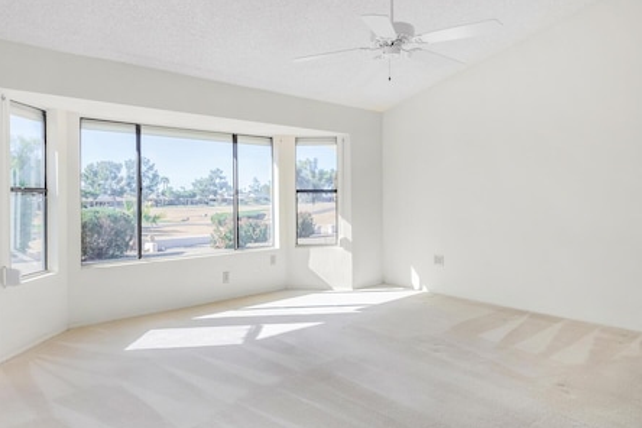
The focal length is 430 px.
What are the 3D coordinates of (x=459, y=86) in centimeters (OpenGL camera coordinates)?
(175, 164, -567)

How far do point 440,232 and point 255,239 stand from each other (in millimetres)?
2509

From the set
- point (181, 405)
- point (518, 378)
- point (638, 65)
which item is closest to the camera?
point (181, 405)

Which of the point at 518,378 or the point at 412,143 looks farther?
the point at 412,143

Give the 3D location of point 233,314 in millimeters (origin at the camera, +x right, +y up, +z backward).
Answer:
(-999, -1133, -4864)

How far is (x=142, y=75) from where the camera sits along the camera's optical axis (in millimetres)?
4042

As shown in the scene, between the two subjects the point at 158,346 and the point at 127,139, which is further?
the point at 127,139

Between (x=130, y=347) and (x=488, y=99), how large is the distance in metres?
4.81

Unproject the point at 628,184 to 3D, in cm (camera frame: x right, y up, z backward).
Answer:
(296, 29, -448)

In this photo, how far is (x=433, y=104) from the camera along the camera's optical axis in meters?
5.95

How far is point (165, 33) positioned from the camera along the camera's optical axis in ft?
11.7

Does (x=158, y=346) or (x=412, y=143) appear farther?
(x=412, y=143)

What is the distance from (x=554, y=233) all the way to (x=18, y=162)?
5446mm

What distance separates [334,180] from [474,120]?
1999 mm

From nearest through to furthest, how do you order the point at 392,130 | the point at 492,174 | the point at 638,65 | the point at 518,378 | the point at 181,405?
the point at 181,405 < the point at 518,378 < the point at 638,65 < the point at 492,174 < the point at 392,130

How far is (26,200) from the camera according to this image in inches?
149

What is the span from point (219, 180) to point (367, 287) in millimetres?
2629

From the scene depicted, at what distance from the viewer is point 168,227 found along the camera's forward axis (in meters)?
5.18

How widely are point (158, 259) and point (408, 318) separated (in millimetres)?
2912

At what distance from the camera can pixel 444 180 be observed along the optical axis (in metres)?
5.87

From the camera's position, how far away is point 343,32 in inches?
161

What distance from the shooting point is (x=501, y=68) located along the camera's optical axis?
5.28m

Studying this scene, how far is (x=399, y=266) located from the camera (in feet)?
21.1
